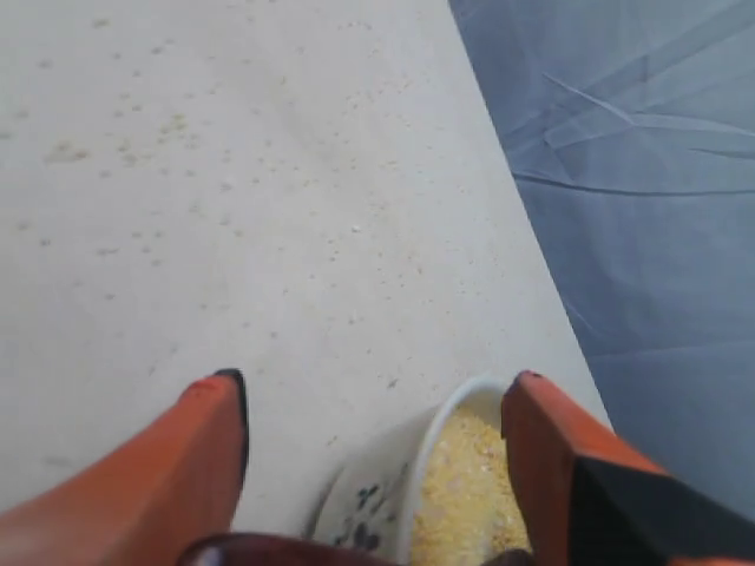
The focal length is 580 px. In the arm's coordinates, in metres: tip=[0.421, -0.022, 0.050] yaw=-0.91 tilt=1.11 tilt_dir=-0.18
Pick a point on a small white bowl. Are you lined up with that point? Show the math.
Small white bowl: pixel (371, 506)
Going straight down, the gripper lands at: (179, 413)
Gap right in the image ≈ 0.034 m
Gap up in the image ≈ -0.023 m
Image right, in the arm's axes = (cos(yaw), sin(yaw)) = (cos(-0.91), sin(-0.91)) = (0.614, -0.790)
Image up, in the arm's axes = (-sin(yaw), cos(yaw)) = (0.790, 0.614)
Move = gap right × image right + gap up × image up = 0.034 × (0.614, -0.790) + (-0.023) × (0.790, 0.614) = (0.003, -0.041) m
Target = tip + move = (0.421, -0.022) + (0.003, -0.041) = (0.424, -0.063) m
Distance to move = √(0.003² + (-0.041)²) = 0.041 m
Lined up (within 0.02 m)? 0.041 ≥ 0.02, so no
